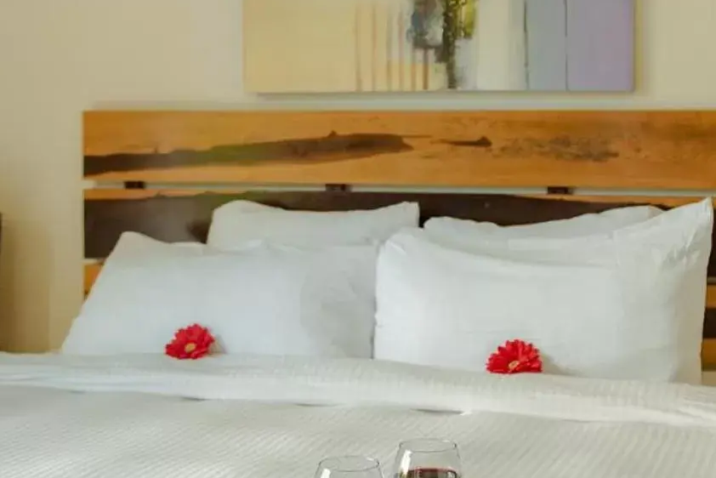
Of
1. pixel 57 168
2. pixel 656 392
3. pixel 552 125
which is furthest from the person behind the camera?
pixel 57 168

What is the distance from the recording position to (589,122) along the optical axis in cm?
289

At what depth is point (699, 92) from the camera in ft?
9.36

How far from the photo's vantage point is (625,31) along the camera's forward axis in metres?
2.86

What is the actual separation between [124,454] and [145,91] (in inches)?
58.6

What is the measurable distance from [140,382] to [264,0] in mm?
1097

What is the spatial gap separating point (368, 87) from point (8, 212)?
1.11 metres

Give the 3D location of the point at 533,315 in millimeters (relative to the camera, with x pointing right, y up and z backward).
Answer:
(363, -158, -2528)

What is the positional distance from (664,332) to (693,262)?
185mm

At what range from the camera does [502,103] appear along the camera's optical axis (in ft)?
9.92

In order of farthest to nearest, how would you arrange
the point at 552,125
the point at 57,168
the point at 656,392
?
the point at 57,168, the point at 552,125, the point at 656,392

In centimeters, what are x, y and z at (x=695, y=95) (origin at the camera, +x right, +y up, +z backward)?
(80, 34, -286)

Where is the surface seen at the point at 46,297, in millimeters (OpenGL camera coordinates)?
(-837, -154, -3486)

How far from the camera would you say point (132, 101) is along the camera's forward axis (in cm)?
338

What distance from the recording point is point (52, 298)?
3.47 meters

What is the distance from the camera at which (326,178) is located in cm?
315

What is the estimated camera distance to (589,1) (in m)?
2.88

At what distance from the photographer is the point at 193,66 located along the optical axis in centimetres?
331

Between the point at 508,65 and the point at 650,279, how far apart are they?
720mm

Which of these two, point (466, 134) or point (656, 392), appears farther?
point (466, 134)

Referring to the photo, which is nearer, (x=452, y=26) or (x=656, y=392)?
(x=656, y=392)

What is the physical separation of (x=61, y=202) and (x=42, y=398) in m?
1.01

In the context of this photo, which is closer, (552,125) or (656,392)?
(656,392)
